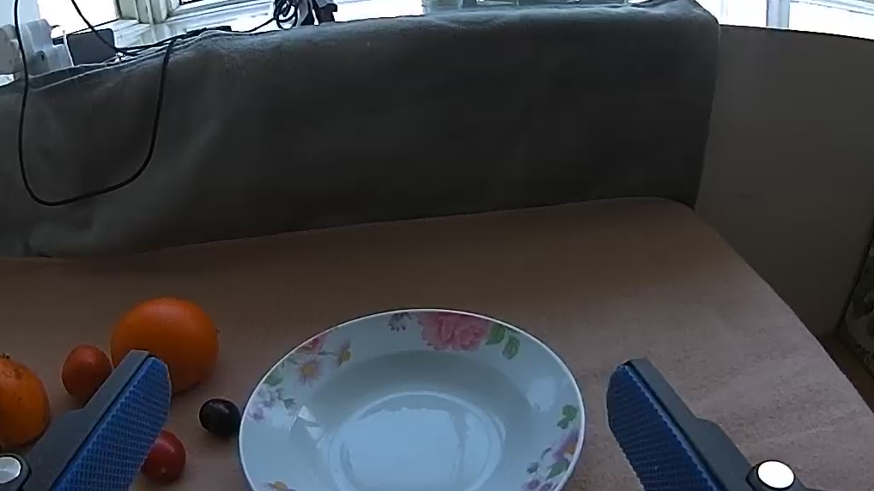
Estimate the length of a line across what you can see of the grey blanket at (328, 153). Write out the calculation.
Real span ≈ 17.3 cm
Opposite edges: (318, 28), (335, 226)
Span in the image = √((335 − 318)² + (226 − 28)²) = 199 px
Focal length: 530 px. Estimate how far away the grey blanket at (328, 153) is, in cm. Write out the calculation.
Distance = focal length × real span ÷ span in the image = 530 × 17.3 ÷ 199 = 46.1 cm
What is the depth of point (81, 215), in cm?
46.6
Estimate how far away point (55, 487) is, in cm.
6.2
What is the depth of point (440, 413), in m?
0.290
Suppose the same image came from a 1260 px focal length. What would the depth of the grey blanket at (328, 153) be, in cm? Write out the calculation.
Distance = focal length × real span ÷ span in the image = 1260 × 17.3 ÷ 199 = 109.5 cm
